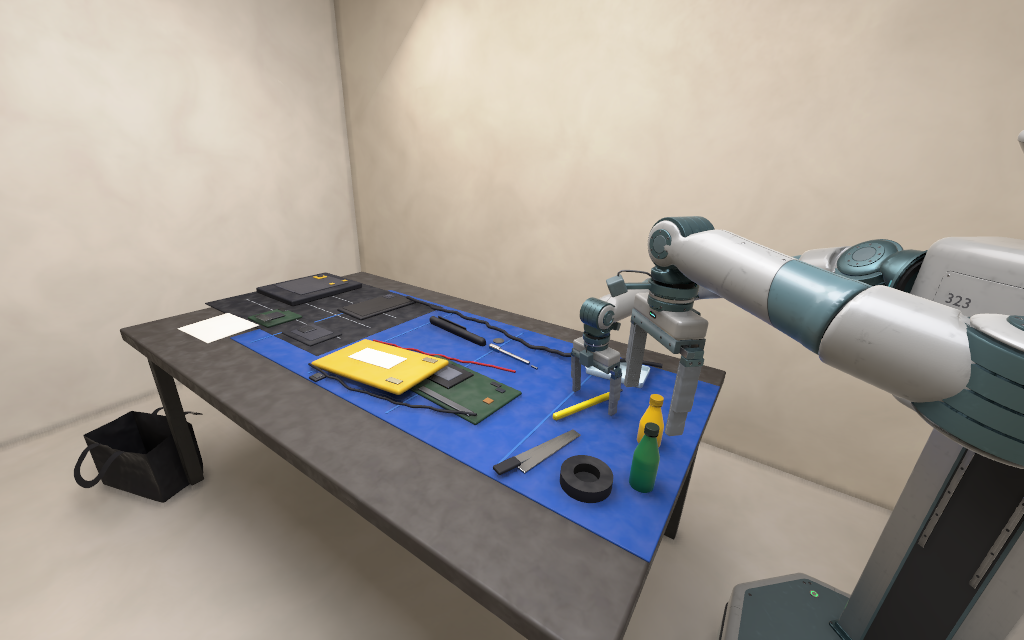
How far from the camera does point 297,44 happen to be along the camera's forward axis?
2.64 m

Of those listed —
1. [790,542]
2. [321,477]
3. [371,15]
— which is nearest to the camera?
[321,477]

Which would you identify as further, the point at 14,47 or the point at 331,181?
the point at 331,181

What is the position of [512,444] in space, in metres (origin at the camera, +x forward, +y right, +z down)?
(0.988, 0.001, 0.297)

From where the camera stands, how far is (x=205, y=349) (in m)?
1.39

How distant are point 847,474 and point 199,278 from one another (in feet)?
11.76

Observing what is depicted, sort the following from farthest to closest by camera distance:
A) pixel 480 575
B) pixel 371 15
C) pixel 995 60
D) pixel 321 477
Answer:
pixel 371 15 → pixel 995 60 → pixel 321 477 → pixel 480 575

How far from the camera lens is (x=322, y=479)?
35.17 inches

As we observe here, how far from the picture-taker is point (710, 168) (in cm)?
182.0

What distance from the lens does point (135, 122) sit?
6.888ft

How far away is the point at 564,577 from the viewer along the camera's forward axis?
0.69 metres

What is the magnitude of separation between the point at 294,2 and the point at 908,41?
10.193ft

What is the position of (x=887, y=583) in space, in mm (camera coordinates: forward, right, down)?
(960, 872, 612)

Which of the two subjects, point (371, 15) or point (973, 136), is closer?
point (973, 136)

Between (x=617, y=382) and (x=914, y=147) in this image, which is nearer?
(x=617, y=382)

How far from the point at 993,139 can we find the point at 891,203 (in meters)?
0.29

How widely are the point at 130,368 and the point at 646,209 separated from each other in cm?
292.9

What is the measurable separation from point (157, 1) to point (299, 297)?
173.0 centimetres

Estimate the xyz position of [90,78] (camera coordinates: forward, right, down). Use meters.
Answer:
(1.937, -1.974, -1.131)

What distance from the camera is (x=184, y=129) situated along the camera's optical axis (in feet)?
7.44

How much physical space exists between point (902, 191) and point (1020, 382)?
1688 mm

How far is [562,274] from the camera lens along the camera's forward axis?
7.837 feet

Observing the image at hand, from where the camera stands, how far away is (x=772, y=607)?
3.729 feet
